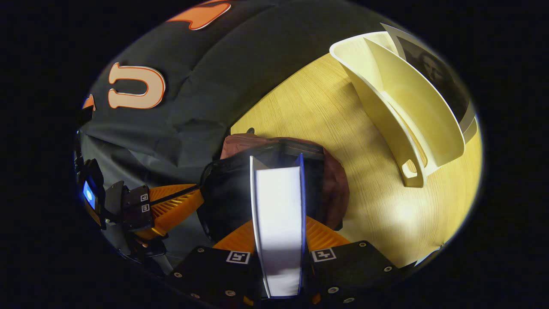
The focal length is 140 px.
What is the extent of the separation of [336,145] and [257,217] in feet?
0.889

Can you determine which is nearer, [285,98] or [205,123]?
[285,98]

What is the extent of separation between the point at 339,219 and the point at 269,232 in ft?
0.696

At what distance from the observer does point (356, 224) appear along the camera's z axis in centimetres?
23.2

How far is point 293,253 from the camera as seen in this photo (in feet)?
0.280

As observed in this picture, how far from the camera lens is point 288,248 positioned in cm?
8.7

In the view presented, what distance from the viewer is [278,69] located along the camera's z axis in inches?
14.72

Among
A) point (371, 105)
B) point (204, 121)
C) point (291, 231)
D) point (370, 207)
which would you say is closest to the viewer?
point (291, 231)

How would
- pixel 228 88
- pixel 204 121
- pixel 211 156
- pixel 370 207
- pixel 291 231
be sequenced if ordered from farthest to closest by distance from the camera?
1. pixel 211 156
2. pixel 204 121
3. pixel 228 88
4. pixel 370 207
5. pixel 291 231

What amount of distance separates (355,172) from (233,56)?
1.500 feet

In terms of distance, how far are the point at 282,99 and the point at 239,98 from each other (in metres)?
0.163

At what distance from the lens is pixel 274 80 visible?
1.418 feet

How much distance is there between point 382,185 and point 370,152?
0.086m

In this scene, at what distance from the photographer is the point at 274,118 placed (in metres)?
0.462

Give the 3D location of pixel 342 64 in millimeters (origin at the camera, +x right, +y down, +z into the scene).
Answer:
(94, -147, 130)

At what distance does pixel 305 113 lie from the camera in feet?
1.229

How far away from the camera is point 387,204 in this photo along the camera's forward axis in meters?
0.196

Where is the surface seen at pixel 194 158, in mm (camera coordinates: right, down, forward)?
(-391, 5, 577)

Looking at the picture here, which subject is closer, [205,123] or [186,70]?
[186,70]

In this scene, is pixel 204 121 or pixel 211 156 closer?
pixel 204 121

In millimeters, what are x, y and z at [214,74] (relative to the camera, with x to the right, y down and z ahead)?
(-183, -283, 309)

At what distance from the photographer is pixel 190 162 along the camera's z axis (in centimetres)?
56.8

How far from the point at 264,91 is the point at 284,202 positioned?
1.664ft
